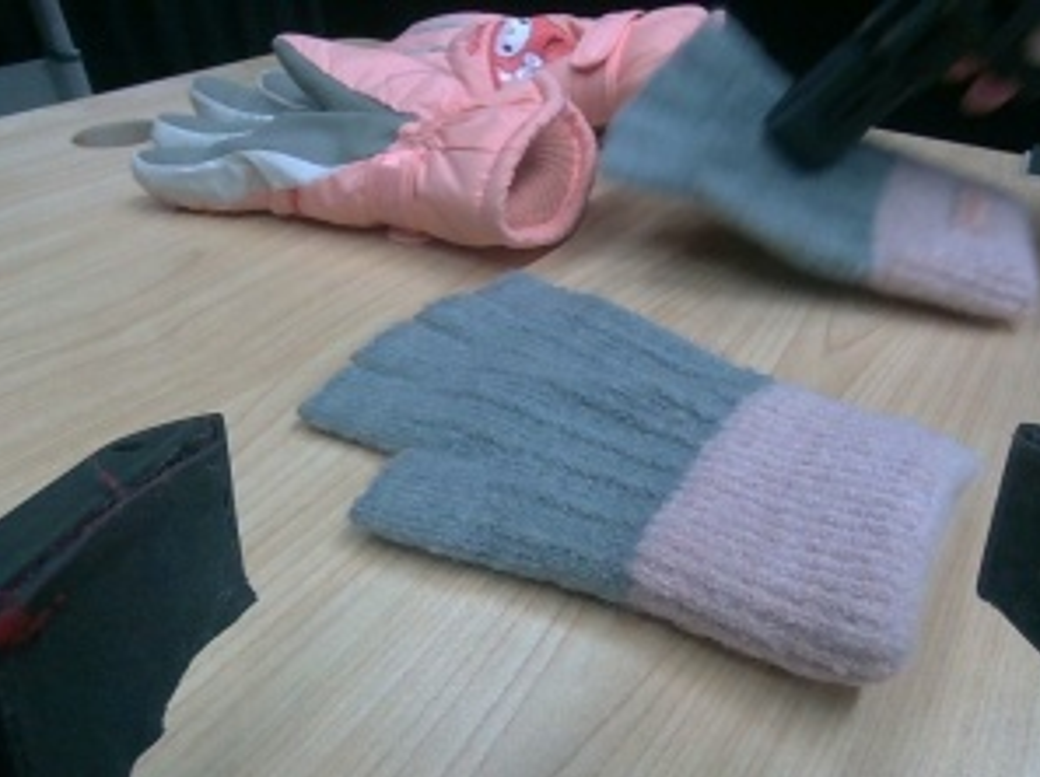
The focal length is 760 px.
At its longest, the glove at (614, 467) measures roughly 15.2 cm.
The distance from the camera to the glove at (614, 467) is 17.7 cm.
